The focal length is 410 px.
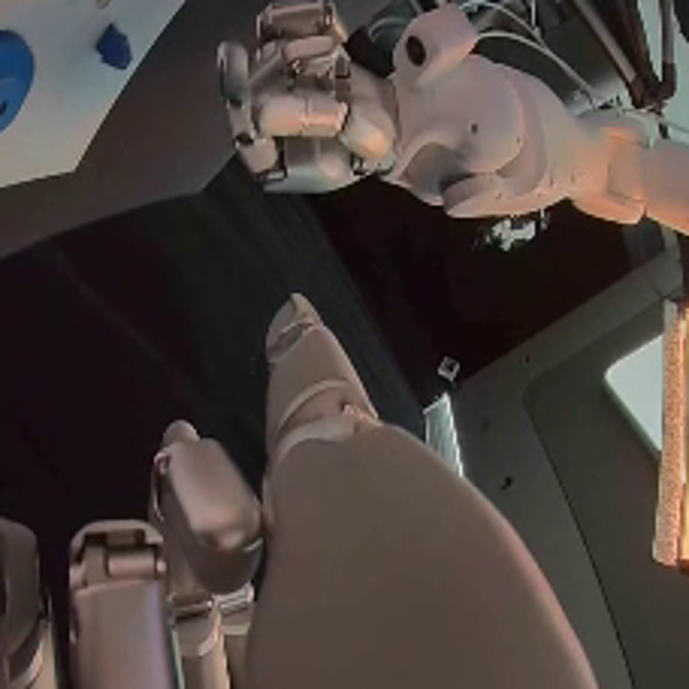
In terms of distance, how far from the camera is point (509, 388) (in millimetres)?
2843

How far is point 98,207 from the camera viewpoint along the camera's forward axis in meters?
0.46

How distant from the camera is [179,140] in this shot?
518mm

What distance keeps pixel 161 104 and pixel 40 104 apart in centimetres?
18.3

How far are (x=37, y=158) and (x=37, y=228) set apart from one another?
0.12 m

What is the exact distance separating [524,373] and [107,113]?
2.96 meters

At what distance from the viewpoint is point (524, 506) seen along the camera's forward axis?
6.749 ft

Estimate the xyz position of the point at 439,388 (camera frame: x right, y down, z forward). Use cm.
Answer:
(77.0, 26.5, 329.1)

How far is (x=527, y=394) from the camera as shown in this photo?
268.8 centimetres

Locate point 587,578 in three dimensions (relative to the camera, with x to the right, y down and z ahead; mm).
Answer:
(1137, 768, 1549)

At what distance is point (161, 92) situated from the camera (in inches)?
14.98

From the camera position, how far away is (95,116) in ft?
1.00

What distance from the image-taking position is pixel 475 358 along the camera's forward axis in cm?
324.6

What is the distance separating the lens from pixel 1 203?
279 millimetres

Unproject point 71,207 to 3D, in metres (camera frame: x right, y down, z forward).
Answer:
(-0.298, -0.144, 0.401)
